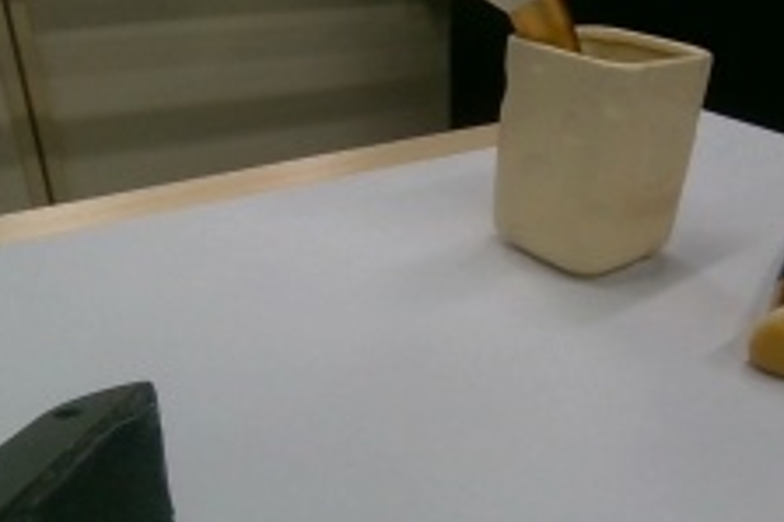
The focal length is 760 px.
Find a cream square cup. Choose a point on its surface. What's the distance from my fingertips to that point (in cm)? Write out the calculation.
Where the fingertips would meet: at (510, 412), depth ≈ 11.4 cm
Cream square cup: at (600, 106), depth ≈ 34.6 cm
Ahead = object depth − fingertip depth = 34.6 − 11.4 = 23.2 cm
Right of the fingertips ≈ 6.1 cm
Down from the fingertips ≈ -12.4 cm
Distance = √(ahead² + right² + down²) = √(23.2² + 6.1² + (-12.4)²) = 27.0 cm
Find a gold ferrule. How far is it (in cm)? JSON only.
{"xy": [540, 19], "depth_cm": 35.7}
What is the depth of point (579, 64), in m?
0.343
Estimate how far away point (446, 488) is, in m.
0.257
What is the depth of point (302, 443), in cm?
27.2
